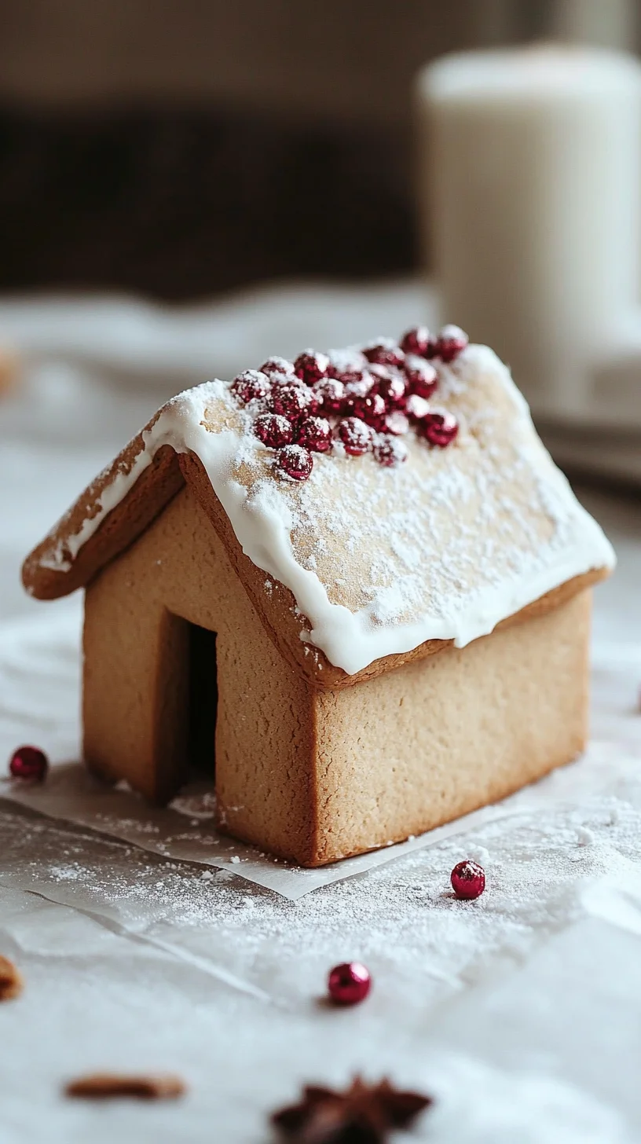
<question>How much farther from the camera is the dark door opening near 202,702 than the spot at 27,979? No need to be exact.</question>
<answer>approx. 9 centimetres</answer>
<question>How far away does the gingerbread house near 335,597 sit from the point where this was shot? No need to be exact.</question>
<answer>approx. 47 centimetres</answer>
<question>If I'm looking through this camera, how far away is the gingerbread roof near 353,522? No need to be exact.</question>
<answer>approx. 49 centimetres</answer>
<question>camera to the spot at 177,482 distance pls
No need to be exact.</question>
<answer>approx. 50 centimetres</answer>
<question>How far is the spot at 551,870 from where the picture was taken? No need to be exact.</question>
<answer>approx. 49 centimetres</answer>
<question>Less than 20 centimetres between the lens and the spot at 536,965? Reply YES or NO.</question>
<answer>NO</answer>
